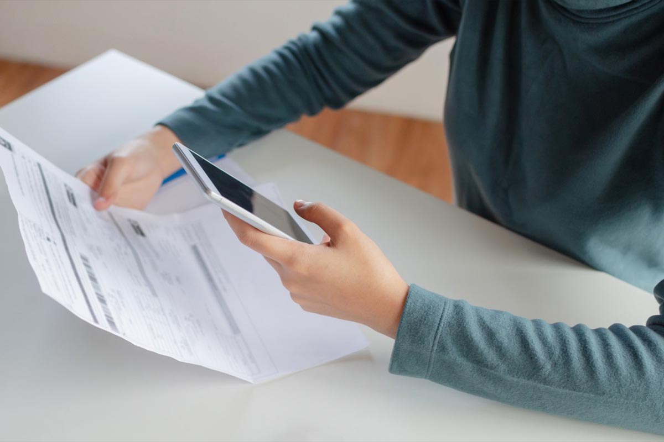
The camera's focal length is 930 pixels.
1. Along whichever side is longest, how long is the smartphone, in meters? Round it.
Roughly 0.13 meters at its longest.
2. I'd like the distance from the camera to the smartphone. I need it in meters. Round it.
About 0.73 meters from the camera.
